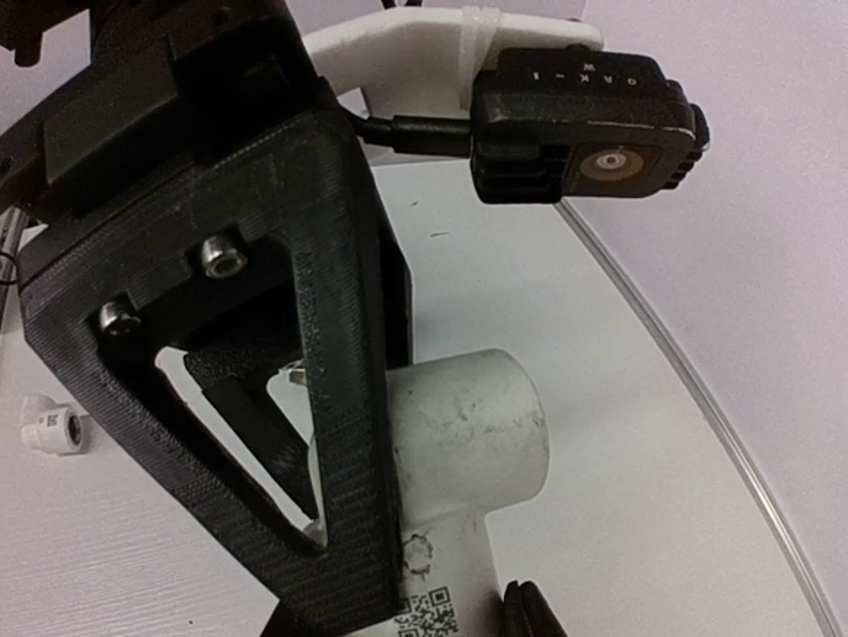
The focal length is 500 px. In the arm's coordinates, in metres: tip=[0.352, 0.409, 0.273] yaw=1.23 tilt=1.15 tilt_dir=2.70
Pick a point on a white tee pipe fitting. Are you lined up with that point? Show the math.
White tee pipe fitting: pixel (461, 423)
Going straight down, the gripper lands at: (446, 602)
Offset right in the picture ≈ -0.003 m
Offset up in the picture ≈ 0.024 m
Picture right, in the arm's axes = (cos(yaw), sin(yaw)) = (cos(1.23), sin(1.23)) = (0.334, 0.942)
Picture up, in the arm's axes = (-sin(yaw), cos(yaw)) = (-0.942, 0.334)
Move = offset right * picture right + offset up * picture up = -0.003 * (0.334, 0.942) + 0.024 * (-0.942, 0.334) = (-0.024, 0.005) m
Goal = tip + move = (0.352, 0.409) + (-0.024, 0.005) = (0.328, 0.414) m
Distance to move = sqrt((-0.024)^2 + 0.005^2) = 0.025 m
Lined up (within 0.02 m)? 0.025 >= 0.02, so no
